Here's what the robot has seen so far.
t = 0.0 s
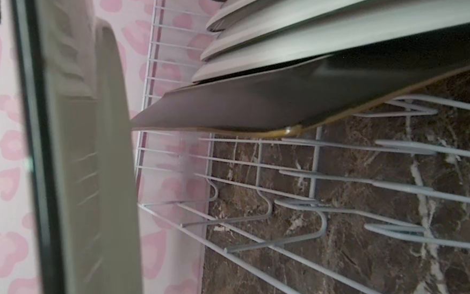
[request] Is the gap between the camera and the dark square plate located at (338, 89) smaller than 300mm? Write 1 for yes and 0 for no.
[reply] 1
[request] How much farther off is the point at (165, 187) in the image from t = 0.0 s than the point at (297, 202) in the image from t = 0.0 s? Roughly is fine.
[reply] 141mm
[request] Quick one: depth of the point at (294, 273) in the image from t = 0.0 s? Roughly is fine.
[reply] 427mm
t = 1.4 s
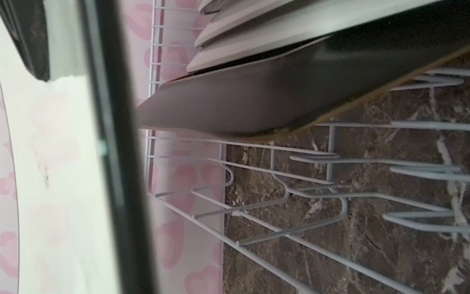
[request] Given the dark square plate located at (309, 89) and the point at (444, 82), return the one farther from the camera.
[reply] the point at (444, 82)
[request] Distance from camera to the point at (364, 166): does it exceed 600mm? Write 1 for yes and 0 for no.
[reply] 0
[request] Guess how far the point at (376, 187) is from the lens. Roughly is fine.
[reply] 358mm
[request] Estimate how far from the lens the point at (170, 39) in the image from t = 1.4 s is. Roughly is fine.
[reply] 557mm
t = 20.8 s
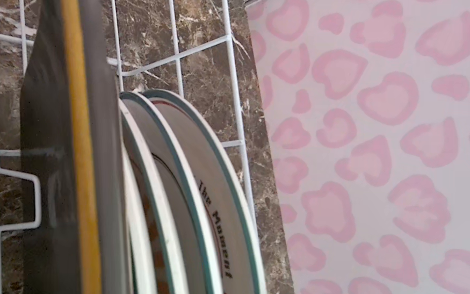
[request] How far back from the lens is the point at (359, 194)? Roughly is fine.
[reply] 661mm
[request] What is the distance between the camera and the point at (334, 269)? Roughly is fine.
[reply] 685mm
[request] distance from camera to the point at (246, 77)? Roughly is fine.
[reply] 603mm
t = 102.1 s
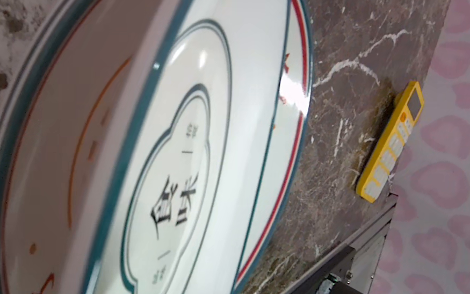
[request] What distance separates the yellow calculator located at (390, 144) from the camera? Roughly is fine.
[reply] 523mm
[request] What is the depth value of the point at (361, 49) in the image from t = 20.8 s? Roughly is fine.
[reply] 641mm
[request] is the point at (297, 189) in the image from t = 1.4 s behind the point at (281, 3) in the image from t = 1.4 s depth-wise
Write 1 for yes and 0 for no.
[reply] 1
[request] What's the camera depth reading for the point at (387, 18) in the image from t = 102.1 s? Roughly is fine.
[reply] 414mm
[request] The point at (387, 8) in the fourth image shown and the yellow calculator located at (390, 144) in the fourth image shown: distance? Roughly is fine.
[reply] 170mm
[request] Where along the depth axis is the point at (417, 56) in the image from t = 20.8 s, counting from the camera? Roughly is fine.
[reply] 613mm
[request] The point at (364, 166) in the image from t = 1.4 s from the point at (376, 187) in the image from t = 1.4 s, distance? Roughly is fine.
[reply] 20mm
